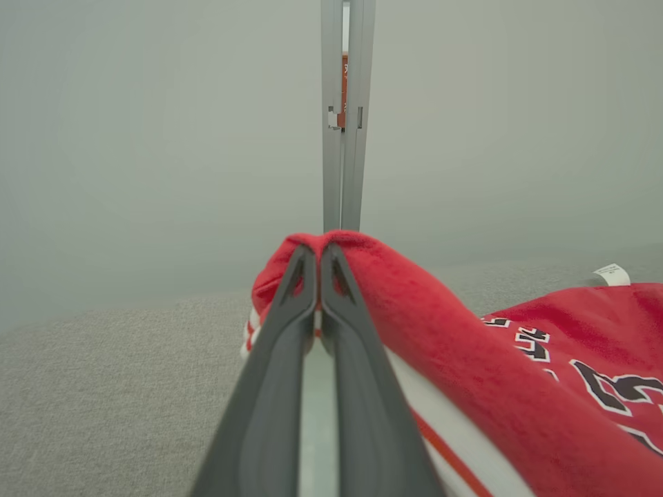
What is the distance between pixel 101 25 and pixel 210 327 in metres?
0.450

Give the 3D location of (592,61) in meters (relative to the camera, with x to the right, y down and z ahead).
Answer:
(0.449, -0.323, 0.587)

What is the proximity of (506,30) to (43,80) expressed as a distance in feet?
2.326

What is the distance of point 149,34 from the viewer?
1.452 ft

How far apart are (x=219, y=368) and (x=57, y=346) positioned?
0.158 metres

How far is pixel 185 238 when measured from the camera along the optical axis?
60.5 centimetres

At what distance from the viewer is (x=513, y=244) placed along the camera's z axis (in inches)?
29.81

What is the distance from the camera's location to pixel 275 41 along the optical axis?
47.9 centimetres

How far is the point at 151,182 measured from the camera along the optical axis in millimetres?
543

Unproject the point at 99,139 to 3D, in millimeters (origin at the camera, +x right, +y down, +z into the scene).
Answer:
(-364, -172, 494)

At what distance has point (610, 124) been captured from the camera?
65.8 centimetres

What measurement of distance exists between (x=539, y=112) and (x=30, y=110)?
0.835 meters

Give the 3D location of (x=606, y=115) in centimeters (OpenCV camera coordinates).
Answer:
(51.4, -24.9, 64.5)

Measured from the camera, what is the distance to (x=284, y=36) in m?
0.479

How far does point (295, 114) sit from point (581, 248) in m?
0.715

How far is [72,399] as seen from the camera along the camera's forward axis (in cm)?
23.2

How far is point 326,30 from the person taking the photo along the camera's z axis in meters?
0.486

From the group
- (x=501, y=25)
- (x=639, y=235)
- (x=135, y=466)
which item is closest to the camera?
(x=135, y=466)

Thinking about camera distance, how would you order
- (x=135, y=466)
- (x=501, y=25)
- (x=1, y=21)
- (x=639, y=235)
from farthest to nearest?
(x=639, y=235) > (x=501, y=25) > (x=1, y=21) > (x=135, y=466)

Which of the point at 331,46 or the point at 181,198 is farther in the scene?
the point at 181,198

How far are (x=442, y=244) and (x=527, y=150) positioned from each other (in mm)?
234

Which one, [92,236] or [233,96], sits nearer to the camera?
[233,96]

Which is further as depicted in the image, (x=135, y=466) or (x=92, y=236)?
(x=92, y=236)
